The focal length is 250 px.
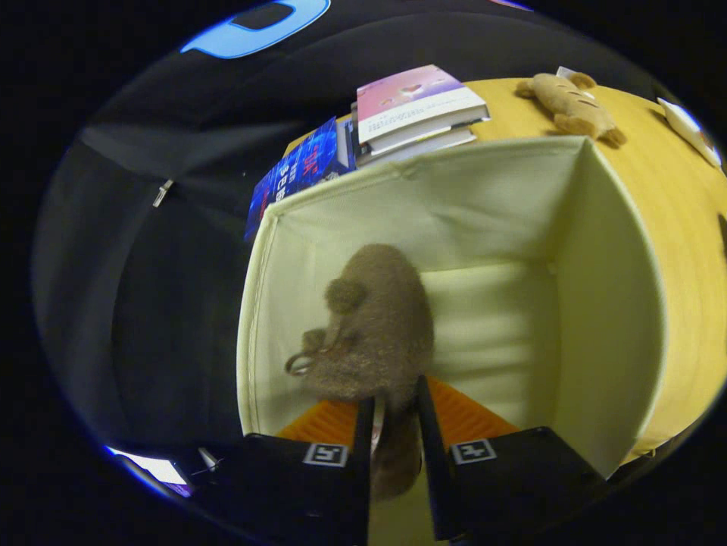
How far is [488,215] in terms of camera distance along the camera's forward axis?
0.492 ft

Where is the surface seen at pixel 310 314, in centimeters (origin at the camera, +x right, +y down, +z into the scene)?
(-3.9, 3.3, 17.3)

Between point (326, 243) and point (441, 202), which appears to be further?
point (326, 243)

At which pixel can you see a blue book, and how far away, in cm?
[298,171], 36.2 cm

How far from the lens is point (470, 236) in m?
0.18

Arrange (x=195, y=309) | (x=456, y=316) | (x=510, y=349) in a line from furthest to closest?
(x=195, y=309) → (x=456, y=316) → (x=510, y=349)

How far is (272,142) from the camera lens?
24.17 inches

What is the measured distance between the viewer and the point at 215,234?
67.7 centimetres

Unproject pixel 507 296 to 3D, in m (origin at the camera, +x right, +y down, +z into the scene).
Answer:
(0.139, 0.025, 0.210)

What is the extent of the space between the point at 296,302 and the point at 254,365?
5.8 centimetres

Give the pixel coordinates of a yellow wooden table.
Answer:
(676,198)

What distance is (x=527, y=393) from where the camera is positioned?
0.556 ft

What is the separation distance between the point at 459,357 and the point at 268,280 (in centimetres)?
19.1

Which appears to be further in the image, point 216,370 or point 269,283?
point 216,370

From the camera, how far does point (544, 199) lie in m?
0.12

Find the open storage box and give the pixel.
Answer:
(603,303)

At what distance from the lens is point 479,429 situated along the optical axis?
0.233ft

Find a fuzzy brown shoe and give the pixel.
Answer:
[376, 326]

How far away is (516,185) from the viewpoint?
114 millimetres

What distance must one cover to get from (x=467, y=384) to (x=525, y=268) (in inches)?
5.70

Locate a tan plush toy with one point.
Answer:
(574,106)

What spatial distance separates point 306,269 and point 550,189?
17.5 centimetres
